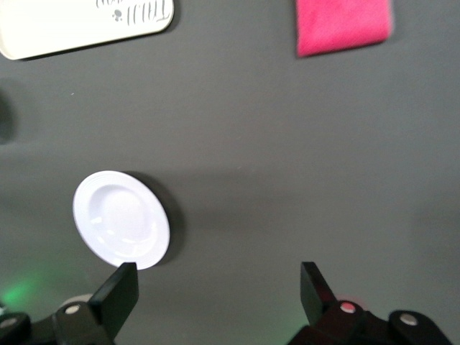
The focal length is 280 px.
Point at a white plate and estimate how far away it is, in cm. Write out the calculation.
Location: (122, 223)
Opposite edges: (82, 181), (159, 259)
Apparent size = √((159 - 82)² + (259 - 181)²) = 110 px
Actual size ≈ 21.6 cm
Depth = focal length · actual size / apparent size = 280 · 21.6 / 110 = 55.0 cm
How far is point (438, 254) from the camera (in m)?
0.442
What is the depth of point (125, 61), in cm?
48.5
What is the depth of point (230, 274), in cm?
56.0
